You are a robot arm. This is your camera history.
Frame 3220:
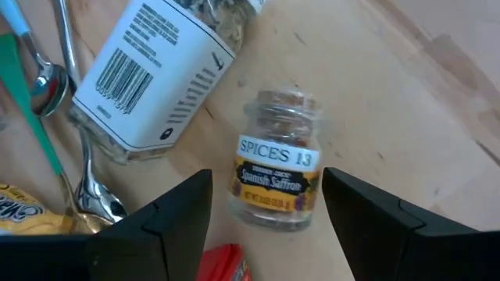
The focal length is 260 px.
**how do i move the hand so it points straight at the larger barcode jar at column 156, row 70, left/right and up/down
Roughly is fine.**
0.05 metres left and 0.04 metres up, then it's aligned.

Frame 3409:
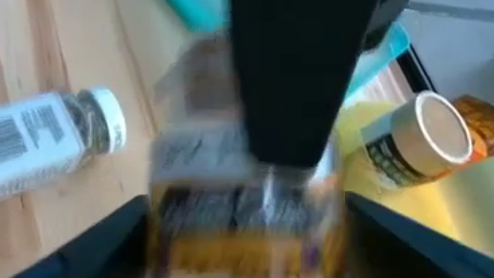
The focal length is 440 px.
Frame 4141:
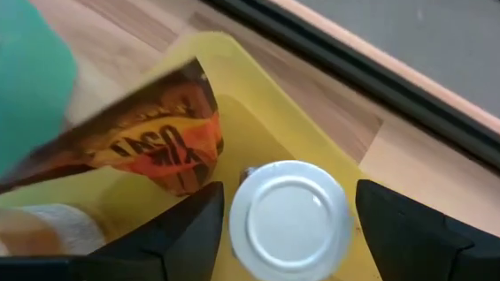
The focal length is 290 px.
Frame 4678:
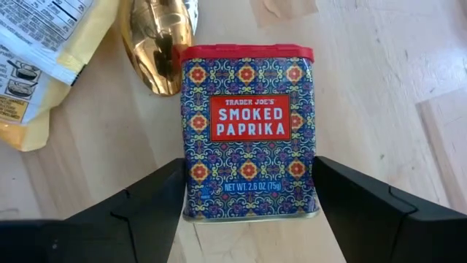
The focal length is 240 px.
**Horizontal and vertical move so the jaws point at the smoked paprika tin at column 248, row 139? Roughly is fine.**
Shift it 0.00 metres left and 0.02 metres up.

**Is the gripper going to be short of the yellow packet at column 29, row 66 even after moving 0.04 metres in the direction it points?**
no

